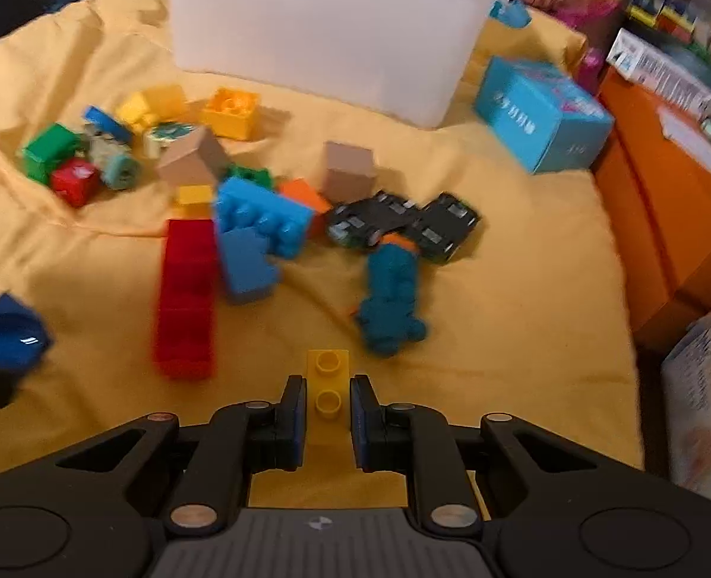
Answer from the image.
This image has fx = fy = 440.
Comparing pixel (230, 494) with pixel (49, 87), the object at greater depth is pixel (49, 87).
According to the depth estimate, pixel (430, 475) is 7.1cm from the camera.
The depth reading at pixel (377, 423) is 10.7cm.
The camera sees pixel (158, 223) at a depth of 22.2cm.
